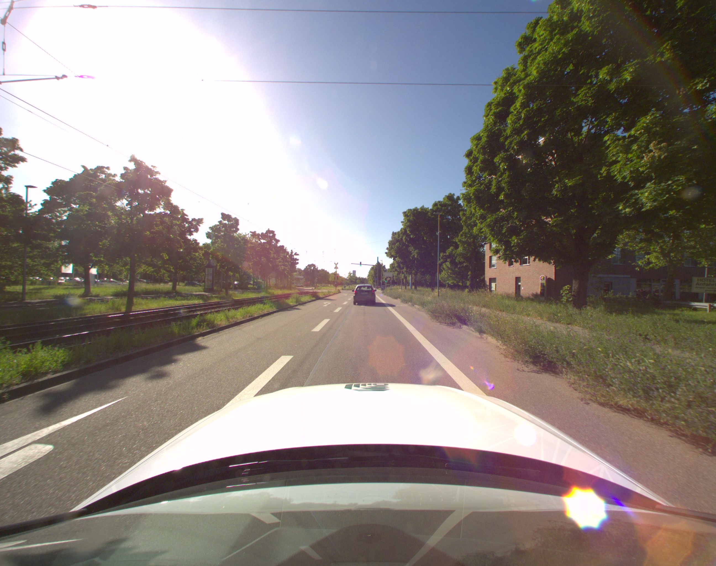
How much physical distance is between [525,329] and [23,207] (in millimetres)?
31250

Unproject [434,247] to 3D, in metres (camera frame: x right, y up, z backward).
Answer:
(8.10, 3.81, -30.53)

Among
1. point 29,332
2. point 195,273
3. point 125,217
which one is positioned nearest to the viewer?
point 29,332

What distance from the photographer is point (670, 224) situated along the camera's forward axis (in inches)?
429

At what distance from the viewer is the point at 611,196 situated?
911 centimetres

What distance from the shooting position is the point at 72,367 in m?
4.65

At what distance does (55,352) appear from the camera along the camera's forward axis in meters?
4.54

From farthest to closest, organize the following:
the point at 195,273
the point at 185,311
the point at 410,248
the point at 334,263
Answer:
the point at 334,263 > the point at 195,273 > the point at 410,248 > the point at 185,311

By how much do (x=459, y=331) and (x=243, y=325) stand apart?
25.1ft

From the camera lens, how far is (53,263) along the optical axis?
2399 centimetres

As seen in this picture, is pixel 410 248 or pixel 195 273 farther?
pixel 195 273

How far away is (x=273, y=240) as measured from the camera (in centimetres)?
3960

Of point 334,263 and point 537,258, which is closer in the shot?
point 537,258

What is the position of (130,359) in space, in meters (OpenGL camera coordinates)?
(-4.72, -1.57, -5.44)

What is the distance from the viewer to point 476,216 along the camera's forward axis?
12.7m

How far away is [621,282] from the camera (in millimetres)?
33484

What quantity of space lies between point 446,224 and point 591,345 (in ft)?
93.3

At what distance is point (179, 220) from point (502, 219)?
65.2ft

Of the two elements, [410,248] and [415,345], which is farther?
[410,248]

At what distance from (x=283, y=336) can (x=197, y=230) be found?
40382 mm

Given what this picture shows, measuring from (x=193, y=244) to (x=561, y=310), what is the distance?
152 ft

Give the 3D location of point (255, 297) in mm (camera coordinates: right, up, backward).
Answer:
(-12210, -1826, -30453)

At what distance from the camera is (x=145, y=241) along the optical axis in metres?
16.3
